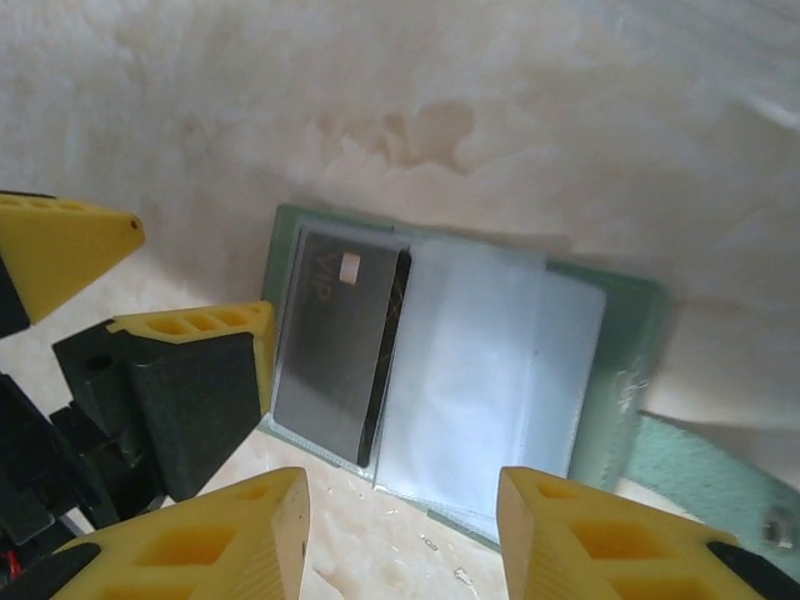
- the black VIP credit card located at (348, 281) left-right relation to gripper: Left
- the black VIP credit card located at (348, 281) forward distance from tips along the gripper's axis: 11.3cm
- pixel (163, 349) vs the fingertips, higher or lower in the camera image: Higher
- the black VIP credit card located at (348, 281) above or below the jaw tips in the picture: Above
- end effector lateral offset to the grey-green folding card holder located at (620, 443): Right: 7.0cm
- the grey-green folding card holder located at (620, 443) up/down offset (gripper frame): Down: 3.5cm
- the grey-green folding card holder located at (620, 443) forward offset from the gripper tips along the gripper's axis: 5.2cm
